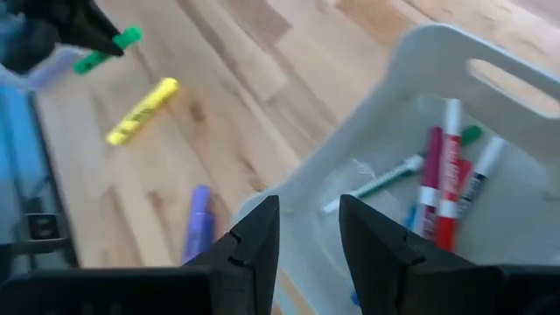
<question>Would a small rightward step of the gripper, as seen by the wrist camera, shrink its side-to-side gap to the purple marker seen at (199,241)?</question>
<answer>no</answer>
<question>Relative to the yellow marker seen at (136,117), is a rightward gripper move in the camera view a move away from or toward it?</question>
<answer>away from</answer>
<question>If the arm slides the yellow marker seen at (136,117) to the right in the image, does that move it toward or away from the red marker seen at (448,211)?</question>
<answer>toward</answer>
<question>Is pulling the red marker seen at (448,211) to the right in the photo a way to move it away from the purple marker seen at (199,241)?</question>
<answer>yes</answer>
